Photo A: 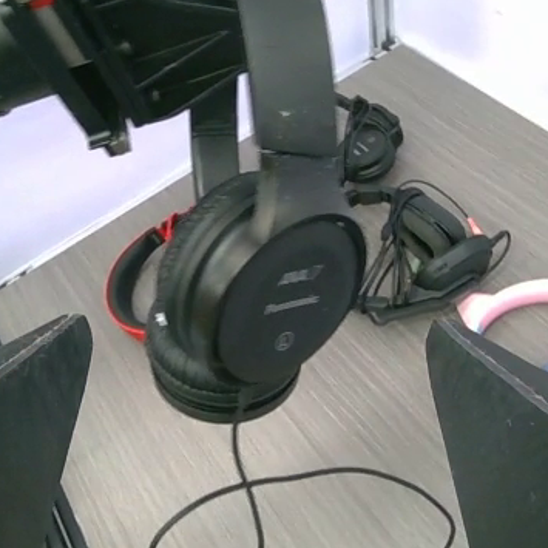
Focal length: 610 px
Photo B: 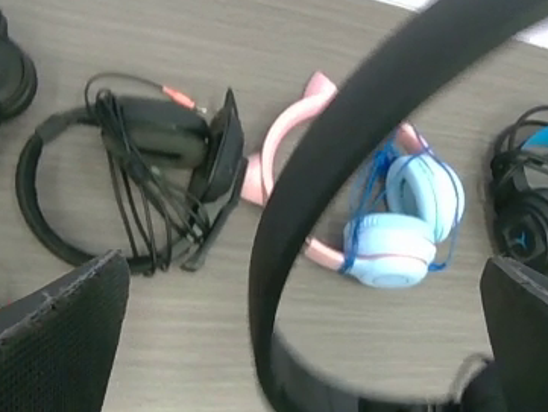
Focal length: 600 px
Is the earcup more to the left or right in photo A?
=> Left
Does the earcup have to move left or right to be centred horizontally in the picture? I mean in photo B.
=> Left
